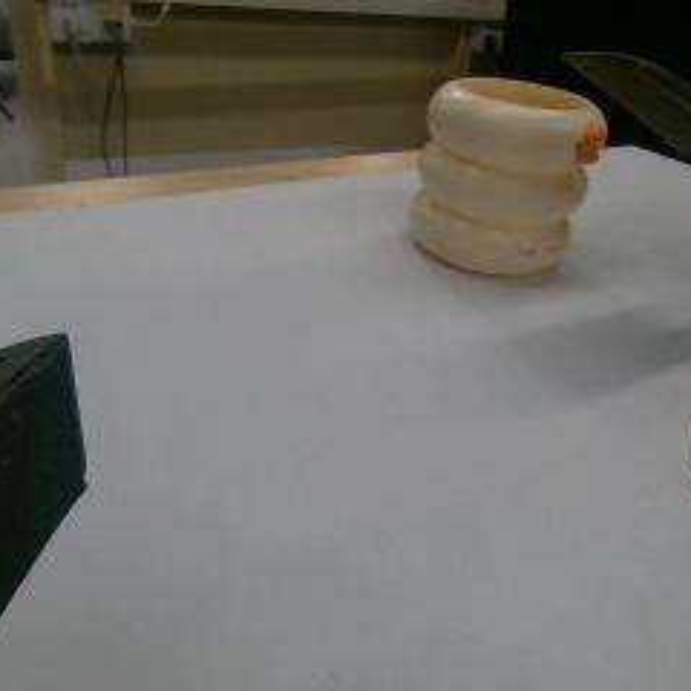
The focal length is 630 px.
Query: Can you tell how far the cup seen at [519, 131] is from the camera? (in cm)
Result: 33.3
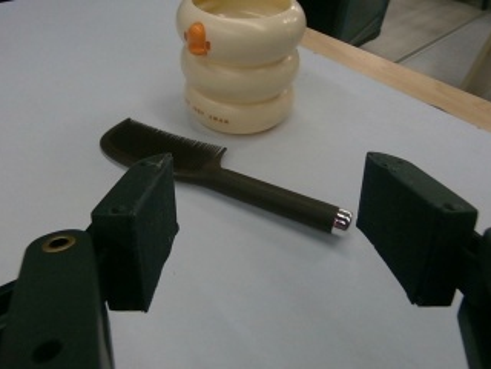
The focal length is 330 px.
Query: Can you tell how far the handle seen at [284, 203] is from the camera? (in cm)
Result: 23.1
